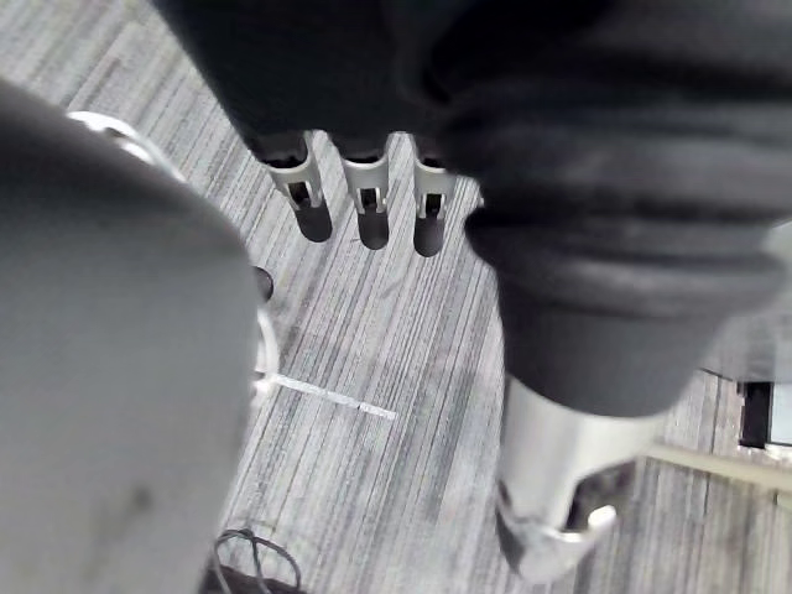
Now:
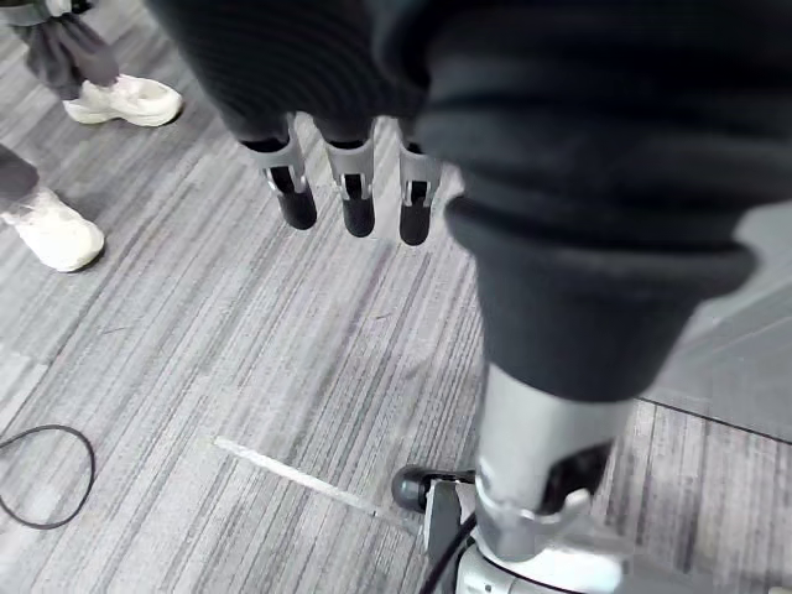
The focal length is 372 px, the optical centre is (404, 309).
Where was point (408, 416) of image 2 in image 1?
[384, 329]
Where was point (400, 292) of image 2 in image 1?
hidden
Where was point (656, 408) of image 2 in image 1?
hidden
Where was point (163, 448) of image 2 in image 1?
hidden
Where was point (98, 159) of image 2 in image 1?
out of view
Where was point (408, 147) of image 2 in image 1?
on the gripper
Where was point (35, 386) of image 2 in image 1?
out of view
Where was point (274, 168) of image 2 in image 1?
on the gripper
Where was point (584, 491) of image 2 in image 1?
on the gripper
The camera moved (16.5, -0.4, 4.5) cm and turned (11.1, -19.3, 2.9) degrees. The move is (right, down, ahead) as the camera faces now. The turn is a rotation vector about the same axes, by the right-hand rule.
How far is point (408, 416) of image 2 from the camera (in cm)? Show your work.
Match in image 1: (384, 329)
Lens distortion: small
Corrected for the turn = (384, 329) rotated by (-11.1, 19.3, -2.9) degrees = (517, 404)
Shift in x = 517 - 408 = 109 px
Pixels from centre = 517 - 404 = 113 px
Depth = (focal length × move right - pixels from centre × move ahead) / shift = (372 × 16.5 - 113 × 4.5) / 109 = (6138 - 508.5) / 109 = 5629.5 / 109 = 51.6 cm
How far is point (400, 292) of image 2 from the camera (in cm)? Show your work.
Match in image 1: hidden, so can't triangulate
Depth by eye ≈ 59.7 cm
